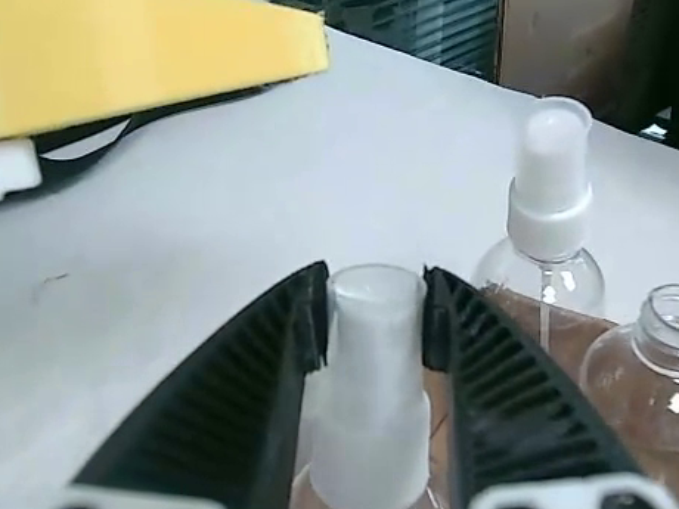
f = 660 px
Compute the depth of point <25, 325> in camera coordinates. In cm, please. Roughly 34.1 cm.
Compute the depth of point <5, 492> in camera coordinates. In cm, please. Roughly 26.9 cm.
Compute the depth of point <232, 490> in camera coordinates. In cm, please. Roughly 8.7 cm.
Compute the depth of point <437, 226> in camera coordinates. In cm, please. Roughly 39.0 cm.
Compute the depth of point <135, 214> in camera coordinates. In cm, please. Roughly 41.1 cm.
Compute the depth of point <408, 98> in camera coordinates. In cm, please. Roughly 52.5 cm.
